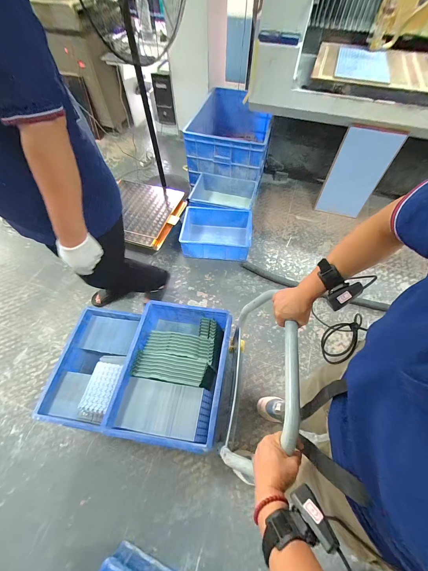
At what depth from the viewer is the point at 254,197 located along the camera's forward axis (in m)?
1.94

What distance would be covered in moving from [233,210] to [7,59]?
141.2 centimetres

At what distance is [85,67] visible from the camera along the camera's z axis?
6.281 ft

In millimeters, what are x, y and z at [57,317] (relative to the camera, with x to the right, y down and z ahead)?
(-967, 195, 1430)

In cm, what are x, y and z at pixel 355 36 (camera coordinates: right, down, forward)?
(107.0, -187.8, 172.8)

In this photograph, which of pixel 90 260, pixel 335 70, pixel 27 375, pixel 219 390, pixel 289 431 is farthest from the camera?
pixel 335 70

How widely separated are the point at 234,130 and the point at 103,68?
1.16m

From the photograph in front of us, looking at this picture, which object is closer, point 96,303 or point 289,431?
point 289,431

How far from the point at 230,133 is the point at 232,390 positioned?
219.0 cm

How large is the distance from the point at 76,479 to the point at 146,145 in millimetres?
2390

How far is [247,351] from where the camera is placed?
133.3 centimetres

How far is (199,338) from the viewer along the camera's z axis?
0.90 metres

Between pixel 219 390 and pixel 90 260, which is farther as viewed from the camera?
pixel 219 390

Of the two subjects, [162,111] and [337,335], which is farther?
[162,111]

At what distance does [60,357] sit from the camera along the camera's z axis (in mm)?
1296

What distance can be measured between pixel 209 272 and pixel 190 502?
47.40 inches

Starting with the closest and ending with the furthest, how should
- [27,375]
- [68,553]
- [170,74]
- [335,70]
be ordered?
[68,553] < [27,375] < [335,70] < [170,74]

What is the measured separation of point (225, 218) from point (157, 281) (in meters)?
0.76

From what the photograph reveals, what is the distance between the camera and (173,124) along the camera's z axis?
93.77 inches

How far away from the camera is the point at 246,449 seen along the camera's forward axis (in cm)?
107.1

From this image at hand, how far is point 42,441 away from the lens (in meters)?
1.10

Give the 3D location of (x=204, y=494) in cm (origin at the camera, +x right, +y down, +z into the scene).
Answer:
(-3.8, 91.4, 101.0)

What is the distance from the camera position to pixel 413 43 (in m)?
1.59
